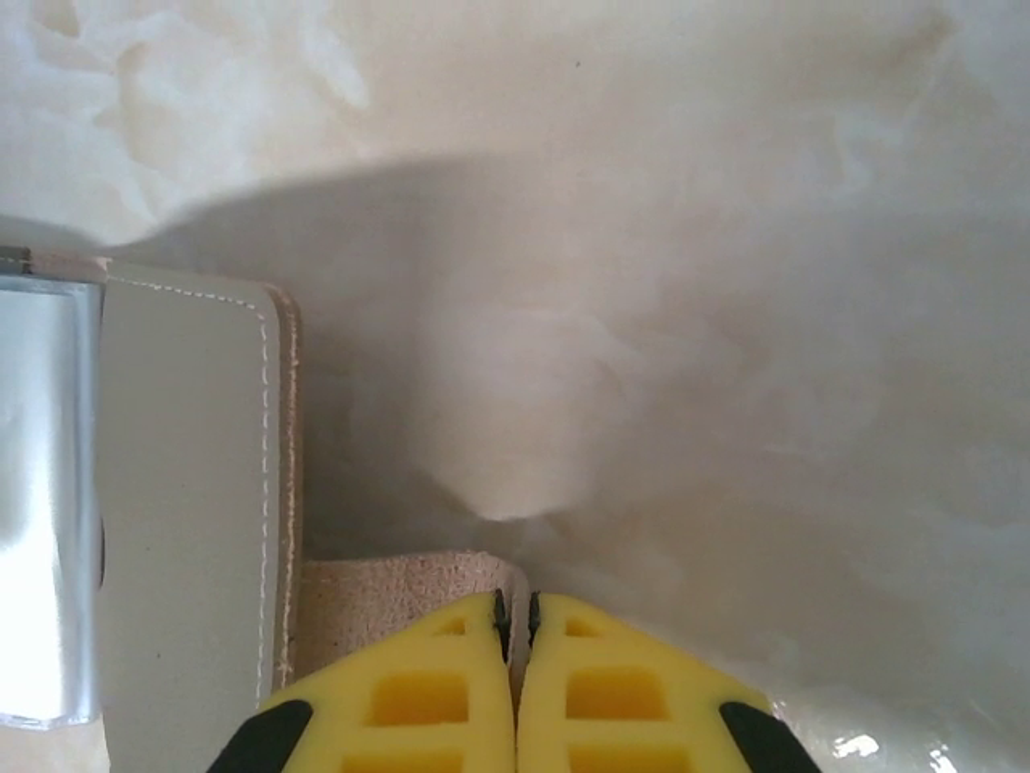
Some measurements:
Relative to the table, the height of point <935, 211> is 0.0 centimetres.
